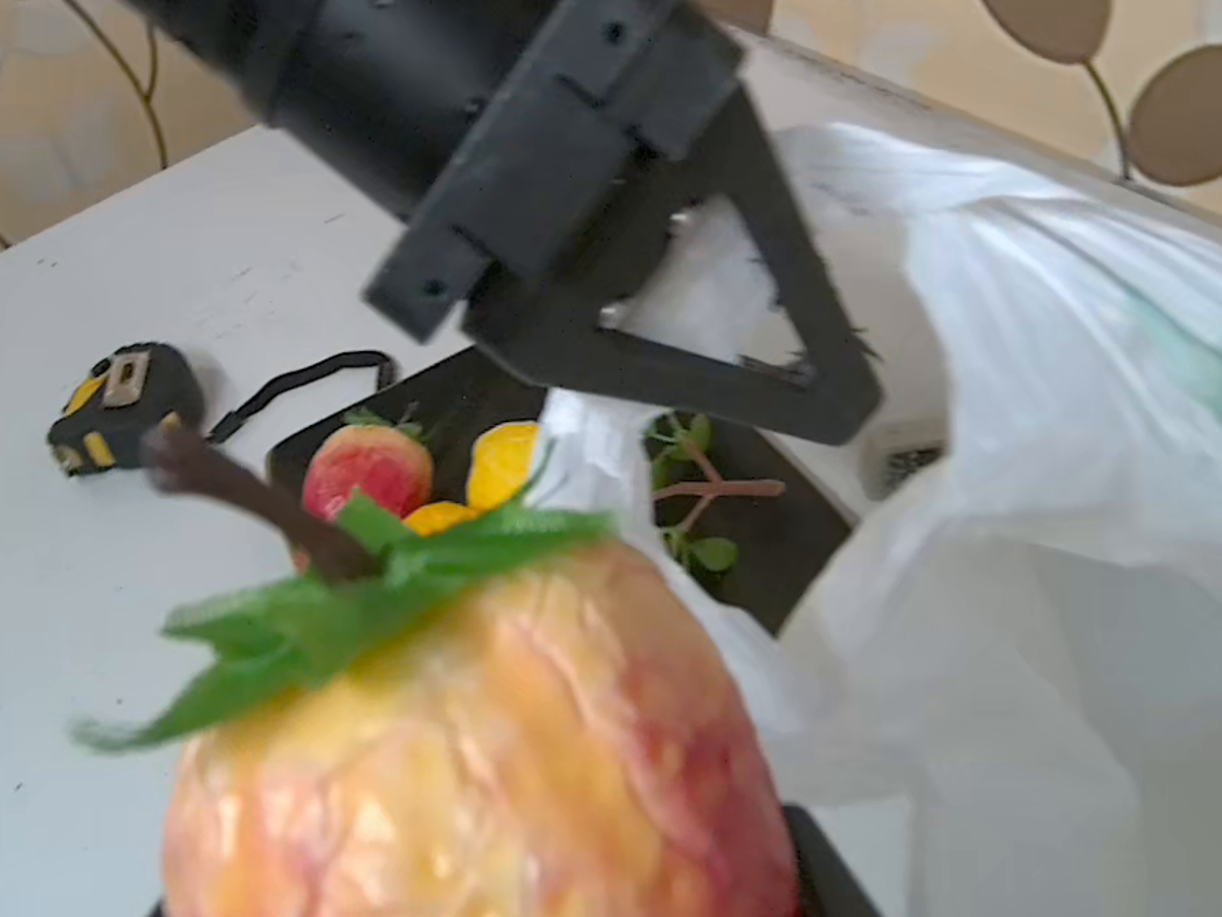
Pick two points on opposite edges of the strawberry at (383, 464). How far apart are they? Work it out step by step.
Physical span ≈ 5.2 cm
Edges: (307, 469), (430, 462)
Apparent span = √((430 − 307)² + (469 − 462)²) = 123 px
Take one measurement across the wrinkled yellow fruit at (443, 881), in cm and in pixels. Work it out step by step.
Physical span ≈ 4.6 cm
Edges: (166, 905), (790, 852)
Apparent span = √((790 − 166)² + (905 − 852)²) = 626 px
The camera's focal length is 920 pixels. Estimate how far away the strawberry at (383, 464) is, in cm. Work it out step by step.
Depth = focal length × physical span / apparent span = 920 × 5.2 / 123 = 38.9 cm
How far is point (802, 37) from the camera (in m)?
0.709
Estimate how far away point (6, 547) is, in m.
0.449
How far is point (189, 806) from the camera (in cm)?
6.8
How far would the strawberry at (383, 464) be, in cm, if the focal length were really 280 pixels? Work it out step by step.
Depth = focal length × physical span / apparent span = 280 × 5.2 / 123 = 11.8 cm
